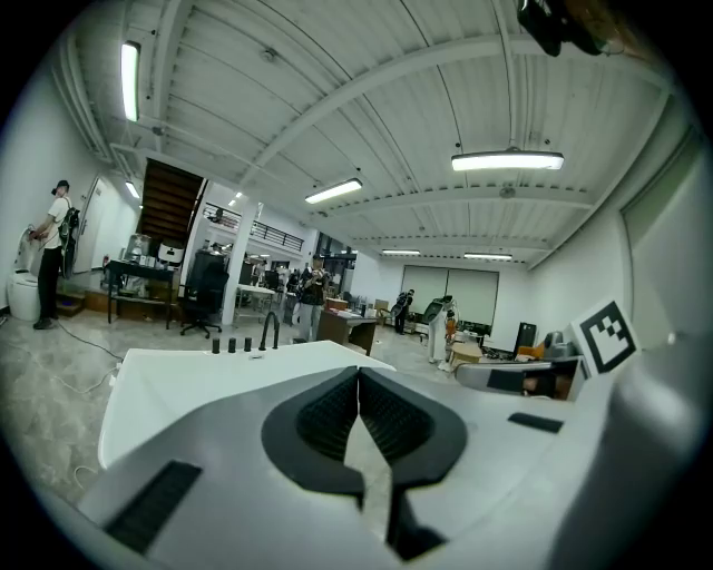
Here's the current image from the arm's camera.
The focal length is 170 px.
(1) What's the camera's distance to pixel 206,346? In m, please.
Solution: About 1.77 meters.
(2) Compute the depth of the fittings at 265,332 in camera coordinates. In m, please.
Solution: About 1.04 meters.
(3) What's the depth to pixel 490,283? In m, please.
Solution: About 4.53 meters.
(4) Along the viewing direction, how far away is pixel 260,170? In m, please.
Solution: About 2.50 meters.
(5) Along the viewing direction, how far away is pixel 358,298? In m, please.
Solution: About 6.16 meters.
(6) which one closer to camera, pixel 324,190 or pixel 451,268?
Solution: Pixel 324,190.
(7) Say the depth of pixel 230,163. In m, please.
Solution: About 2.23 meters.
